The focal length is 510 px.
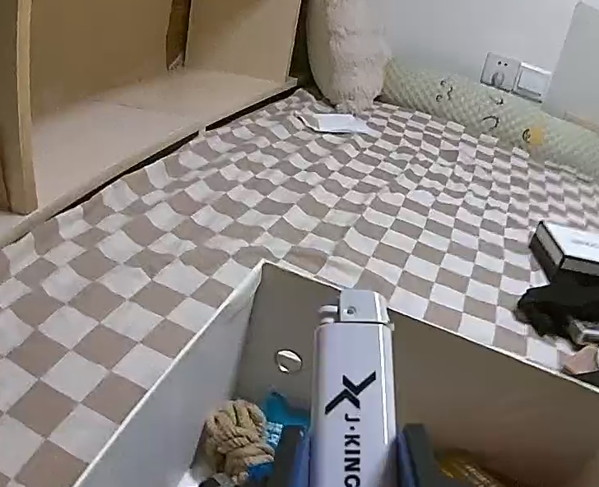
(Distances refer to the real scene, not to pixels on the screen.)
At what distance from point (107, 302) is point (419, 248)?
0.382 metres

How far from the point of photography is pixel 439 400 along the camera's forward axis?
303 millimetres

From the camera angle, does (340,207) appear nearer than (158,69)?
Yes

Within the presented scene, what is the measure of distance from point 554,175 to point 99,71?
93.1 cm

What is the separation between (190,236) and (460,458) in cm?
34.5

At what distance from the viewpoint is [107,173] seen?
56.7 centimetres

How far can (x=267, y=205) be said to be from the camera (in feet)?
2.020

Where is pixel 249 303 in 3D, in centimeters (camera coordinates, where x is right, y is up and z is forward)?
(-3.0, -3.6, 30.4)

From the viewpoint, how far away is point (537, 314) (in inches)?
20.72

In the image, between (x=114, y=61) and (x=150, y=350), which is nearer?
(x=150, y=350)

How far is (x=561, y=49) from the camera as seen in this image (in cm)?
108.7

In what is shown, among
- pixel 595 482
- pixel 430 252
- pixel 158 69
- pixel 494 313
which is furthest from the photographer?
pixel 158 69

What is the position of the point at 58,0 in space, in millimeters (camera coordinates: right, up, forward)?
(-376, 386, 658)

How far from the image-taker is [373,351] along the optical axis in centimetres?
13.2

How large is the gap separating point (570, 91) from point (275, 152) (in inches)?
33.35

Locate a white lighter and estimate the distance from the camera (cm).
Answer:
[354,439], 11.6 cm

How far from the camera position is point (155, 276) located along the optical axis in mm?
450

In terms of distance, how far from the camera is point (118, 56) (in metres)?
0.862
